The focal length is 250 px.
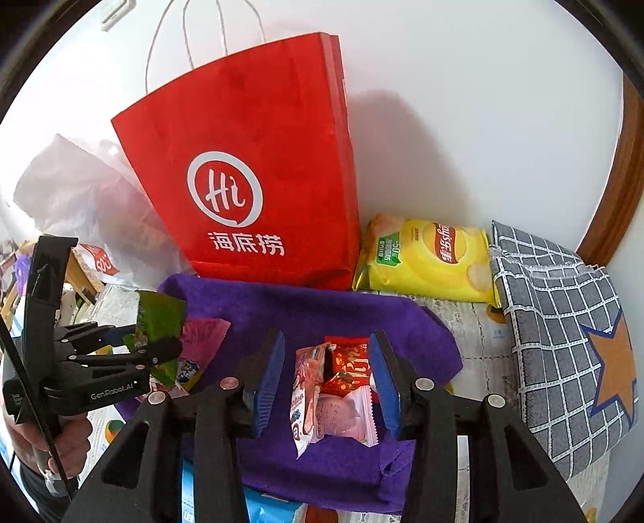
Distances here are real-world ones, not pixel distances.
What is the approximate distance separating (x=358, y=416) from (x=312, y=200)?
0.588ft

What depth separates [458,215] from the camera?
319 millimetres

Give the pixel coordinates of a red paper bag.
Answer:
(257,168)

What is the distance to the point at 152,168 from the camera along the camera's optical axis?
188mm

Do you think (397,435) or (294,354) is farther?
(294,354)

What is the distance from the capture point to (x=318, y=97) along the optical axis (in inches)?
4.92

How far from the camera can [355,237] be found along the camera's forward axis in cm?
27.1

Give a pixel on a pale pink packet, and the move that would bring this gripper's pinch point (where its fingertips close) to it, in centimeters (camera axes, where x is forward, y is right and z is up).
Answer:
[342, 416], offset (5.1, 1.2, -8.1)

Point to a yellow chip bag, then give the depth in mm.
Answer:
[431, 257], 267 mm

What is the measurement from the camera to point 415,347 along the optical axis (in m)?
0.217

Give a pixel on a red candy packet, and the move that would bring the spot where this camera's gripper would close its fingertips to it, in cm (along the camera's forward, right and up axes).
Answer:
(348,365), offset (8.7, 1.9, -4.7)

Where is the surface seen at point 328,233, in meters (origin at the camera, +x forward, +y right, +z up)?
(0.217, 0.002, 0.036)

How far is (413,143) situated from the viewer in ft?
0.854

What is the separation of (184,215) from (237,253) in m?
0.076

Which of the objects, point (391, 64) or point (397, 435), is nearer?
point (397, 435)

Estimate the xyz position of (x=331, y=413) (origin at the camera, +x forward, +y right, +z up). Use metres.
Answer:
(0.184, 0.003, -0.117)

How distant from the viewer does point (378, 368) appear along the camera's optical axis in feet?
0.325

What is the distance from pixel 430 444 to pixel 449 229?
0.944 ft

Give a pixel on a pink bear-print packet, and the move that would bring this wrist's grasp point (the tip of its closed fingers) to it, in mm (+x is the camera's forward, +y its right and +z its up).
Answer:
(308,386), offset (57, -16, -55)

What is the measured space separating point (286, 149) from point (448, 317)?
0.241m

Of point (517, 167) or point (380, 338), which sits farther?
point (517, 167)

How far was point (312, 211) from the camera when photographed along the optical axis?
20.3 centimetres

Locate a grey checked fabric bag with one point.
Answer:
[564, 333]
